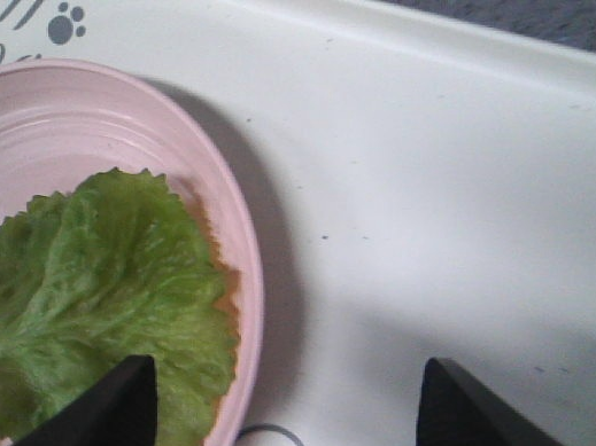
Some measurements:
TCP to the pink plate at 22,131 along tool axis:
0.16 meters.
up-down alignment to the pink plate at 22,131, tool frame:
0.03 meters up.
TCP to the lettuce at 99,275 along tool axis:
0.09 meters.
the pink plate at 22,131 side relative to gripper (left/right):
Left.
